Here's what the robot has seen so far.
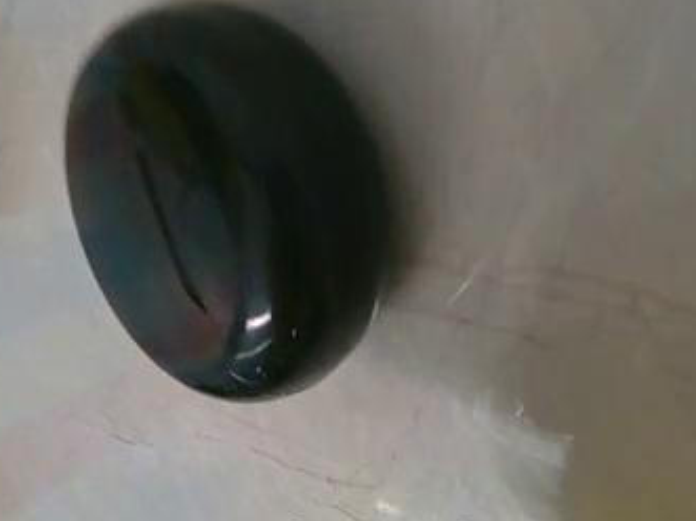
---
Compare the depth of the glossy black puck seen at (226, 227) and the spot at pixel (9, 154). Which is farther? the spot at pixel (9, 154)
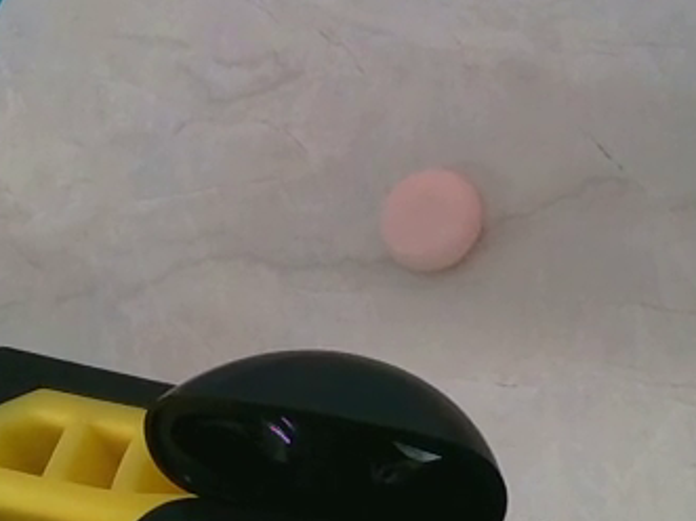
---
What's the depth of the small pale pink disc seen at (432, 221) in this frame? 380 millimetres
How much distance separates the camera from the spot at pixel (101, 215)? 512 millimetres
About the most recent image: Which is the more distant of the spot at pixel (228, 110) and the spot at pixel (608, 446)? the spot at pixel (228, 110)
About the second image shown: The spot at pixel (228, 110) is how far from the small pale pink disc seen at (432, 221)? 177 millimetres
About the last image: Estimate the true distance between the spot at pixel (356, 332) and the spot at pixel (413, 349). 32 millimetres
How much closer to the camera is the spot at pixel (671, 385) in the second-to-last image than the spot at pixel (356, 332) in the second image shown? 319 millimetres
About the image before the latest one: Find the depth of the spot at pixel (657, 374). 80 millimetres
